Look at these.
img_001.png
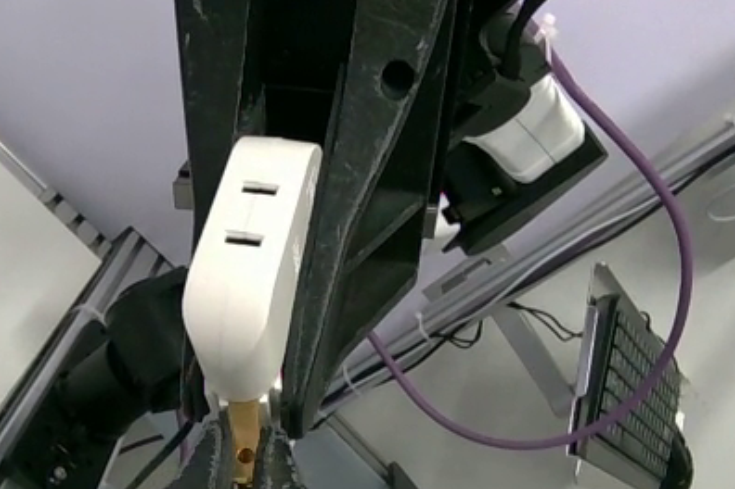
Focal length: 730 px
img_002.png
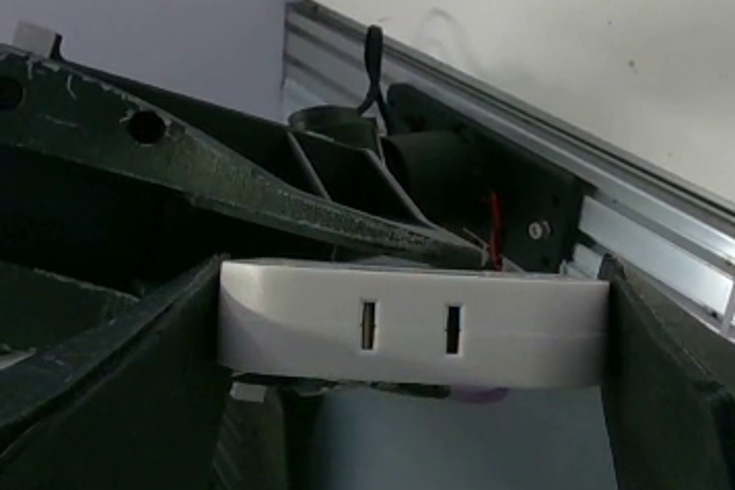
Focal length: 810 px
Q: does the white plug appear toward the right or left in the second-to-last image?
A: Left
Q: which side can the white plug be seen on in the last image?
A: Right
